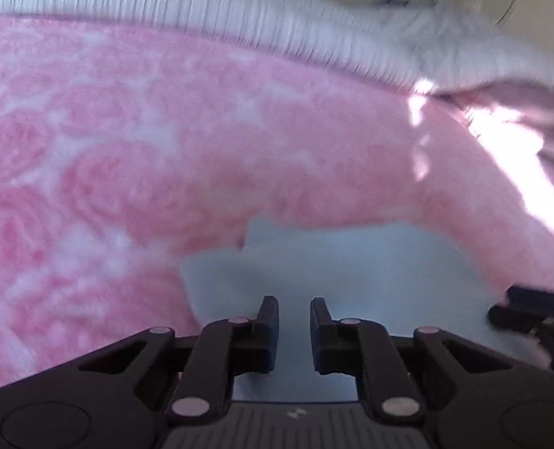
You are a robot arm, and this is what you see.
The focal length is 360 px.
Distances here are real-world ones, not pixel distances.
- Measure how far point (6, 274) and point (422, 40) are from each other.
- Roughly 101.0 cm in a straight line.
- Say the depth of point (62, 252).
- Estimated at 19.5 cm.
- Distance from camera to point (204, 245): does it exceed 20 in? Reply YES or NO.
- NO
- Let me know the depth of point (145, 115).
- 35.8 cm.
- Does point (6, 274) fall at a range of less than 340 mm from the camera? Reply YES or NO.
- YES
